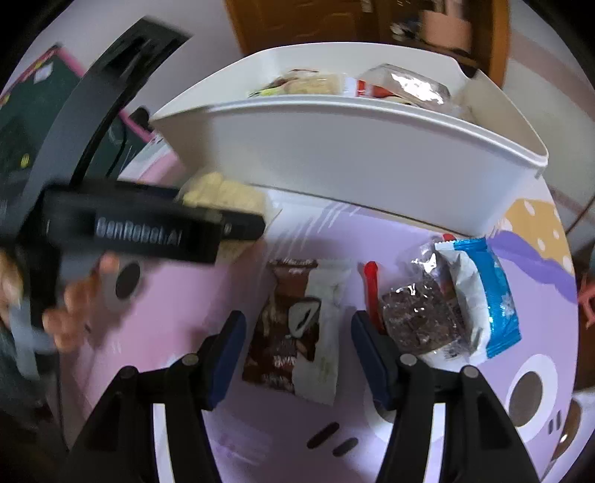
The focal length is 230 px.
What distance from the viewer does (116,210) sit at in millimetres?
64

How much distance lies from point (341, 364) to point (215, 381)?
0.072 meters

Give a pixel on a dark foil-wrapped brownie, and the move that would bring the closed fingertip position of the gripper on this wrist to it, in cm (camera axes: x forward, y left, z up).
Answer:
[420, 316], offset (-2.8, -6.2, 0.5)

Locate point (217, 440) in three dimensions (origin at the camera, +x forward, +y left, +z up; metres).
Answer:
(0.100, 0.050, -0.115)

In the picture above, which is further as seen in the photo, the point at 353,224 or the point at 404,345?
the point at 353,224

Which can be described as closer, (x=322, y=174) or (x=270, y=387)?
(x=270, y=387)

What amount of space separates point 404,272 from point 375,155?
73 mm

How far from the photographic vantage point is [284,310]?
5.20 inches

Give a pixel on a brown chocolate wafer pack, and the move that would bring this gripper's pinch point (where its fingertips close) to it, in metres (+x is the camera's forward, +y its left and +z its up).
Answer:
[294,334], offset (-0.005, 0.003, -0.009)

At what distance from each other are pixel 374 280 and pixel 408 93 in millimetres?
185

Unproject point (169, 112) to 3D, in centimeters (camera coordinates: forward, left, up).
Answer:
(17.0, 13.2, 14.7)

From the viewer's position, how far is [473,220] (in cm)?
11.6

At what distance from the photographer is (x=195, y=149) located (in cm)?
17.2

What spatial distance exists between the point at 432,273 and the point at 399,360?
7.2 centimetres

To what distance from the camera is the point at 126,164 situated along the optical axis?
0.462m

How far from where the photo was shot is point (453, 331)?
0.094 meters

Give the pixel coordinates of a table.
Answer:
(536,268)

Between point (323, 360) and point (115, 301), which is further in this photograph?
point (115, 301)

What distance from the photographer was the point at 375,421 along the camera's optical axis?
0.308ft

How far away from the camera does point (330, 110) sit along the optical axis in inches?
3.84
